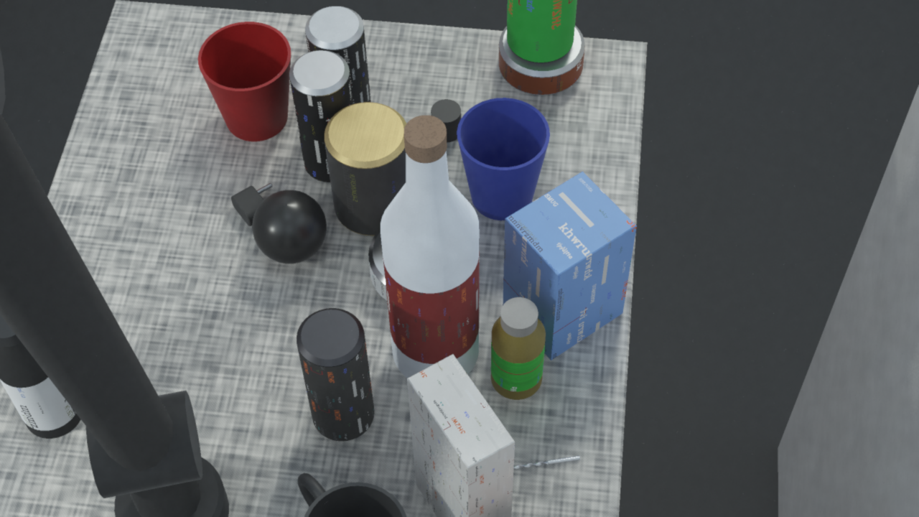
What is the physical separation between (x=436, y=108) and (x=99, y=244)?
0.341 metres

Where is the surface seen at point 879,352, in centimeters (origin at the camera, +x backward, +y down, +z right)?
(-153.3, 10.2, 45.3)

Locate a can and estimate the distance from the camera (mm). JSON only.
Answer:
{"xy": [365, 163], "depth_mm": 1226}

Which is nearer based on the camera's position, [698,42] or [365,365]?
[365,365]

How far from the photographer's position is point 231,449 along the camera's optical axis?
3.920 feet

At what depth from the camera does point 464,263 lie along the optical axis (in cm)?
108.7

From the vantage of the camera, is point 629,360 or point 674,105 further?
point 674,105

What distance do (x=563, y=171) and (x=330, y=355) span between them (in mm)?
366

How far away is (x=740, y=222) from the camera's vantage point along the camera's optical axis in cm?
239.5

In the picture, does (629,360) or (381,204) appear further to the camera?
(629,360)

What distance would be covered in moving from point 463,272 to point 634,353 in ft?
3.933

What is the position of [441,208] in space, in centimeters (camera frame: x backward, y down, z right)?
(-104.7, -3.7, -1.3)

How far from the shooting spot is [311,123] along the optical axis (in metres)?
1.276

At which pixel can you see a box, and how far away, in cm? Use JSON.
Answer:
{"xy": [569, 261], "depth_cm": 113.4}

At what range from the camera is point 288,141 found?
54.32 inches

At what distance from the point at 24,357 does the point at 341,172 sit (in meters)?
0.312

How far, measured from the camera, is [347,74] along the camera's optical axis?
125.4 cm

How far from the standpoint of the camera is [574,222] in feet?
3.789

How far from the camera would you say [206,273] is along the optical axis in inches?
50.95
